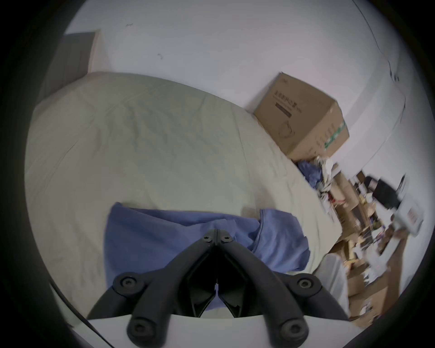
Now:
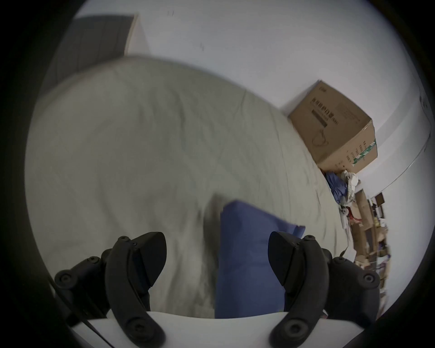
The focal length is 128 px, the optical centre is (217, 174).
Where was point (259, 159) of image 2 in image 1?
[217, 159]
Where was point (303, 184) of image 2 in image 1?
[270, 177]
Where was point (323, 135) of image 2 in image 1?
[289, 126]
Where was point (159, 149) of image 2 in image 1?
[114, 165]
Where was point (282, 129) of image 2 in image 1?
[245, 126]
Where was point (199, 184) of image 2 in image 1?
[152, 193]
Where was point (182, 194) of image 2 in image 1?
[135, 204]
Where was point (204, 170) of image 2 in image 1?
[156, 178]
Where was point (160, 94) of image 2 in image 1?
[117, 110]
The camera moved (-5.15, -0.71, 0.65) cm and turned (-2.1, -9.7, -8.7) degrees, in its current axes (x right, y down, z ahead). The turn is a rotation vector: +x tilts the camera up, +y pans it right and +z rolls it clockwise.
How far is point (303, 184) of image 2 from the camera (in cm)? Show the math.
In image 1: (270, 177)
Lens distortion: too large to triangulate
Depth ≈ 40.8 cm
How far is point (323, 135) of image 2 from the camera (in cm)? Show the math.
In image 1: (289, 126)
Lens distortion: too large to triangulate
Depth ≈ 64.0 cm
